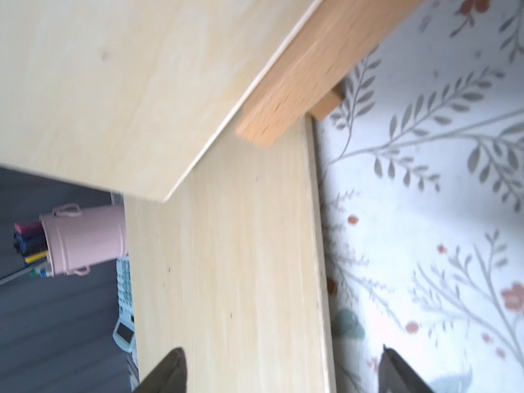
Operator: What 3D move, in the hand's own frame, puts the fingertips on the wooden strip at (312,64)? Use cm. Round it. Leave out the unit. Count left and down and forward as positive.
Robot: -1, -9, 5
